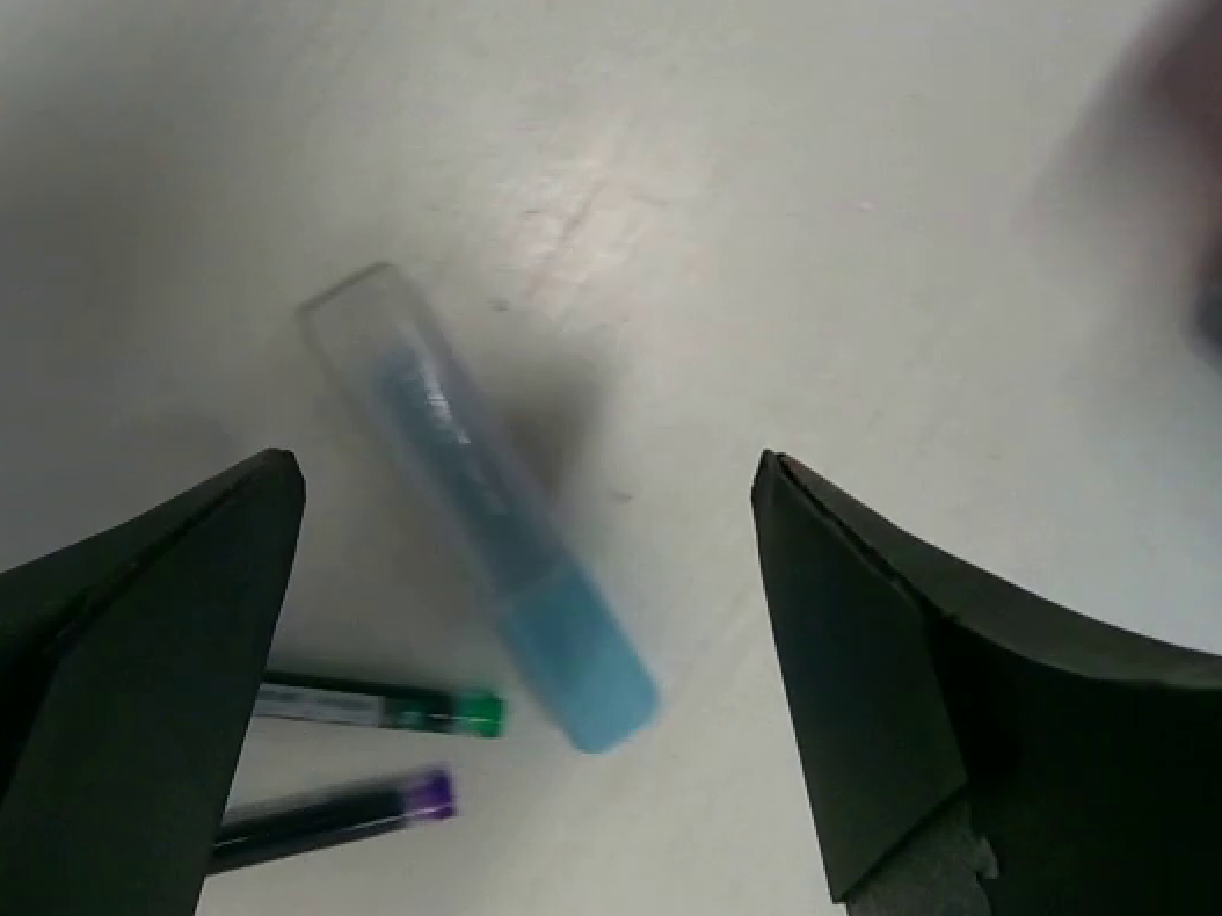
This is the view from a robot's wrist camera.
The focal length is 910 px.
> Give the true size of the light-blue highlighter along its longest axis. No need to be exact.
Roughly 12 centimetres.
> I'm about to grab the light-blue highlighter. How wide is it? No need to be exact.
Roughly 2 centimetres.
> How far is the light-blue highlighter from me, looking through this camera? No need to be exact.
Roughly 19 centimetres.
> Distance of the pen at (x=256, y=835) from the lens? No need to be exact.
Roughly 20 centimetres.
